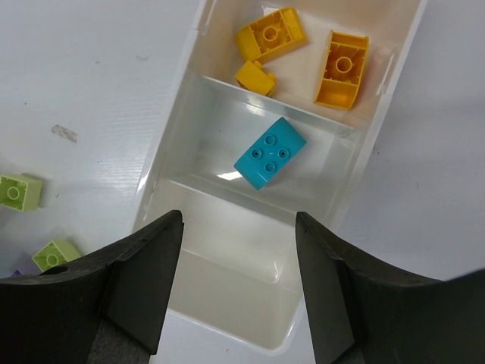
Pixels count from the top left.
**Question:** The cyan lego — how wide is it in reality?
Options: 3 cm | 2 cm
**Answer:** 3 cm

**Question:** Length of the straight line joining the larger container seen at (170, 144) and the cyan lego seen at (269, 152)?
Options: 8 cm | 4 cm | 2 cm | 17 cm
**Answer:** 8 cm

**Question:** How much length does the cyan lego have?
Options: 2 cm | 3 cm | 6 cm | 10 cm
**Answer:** 6 cm

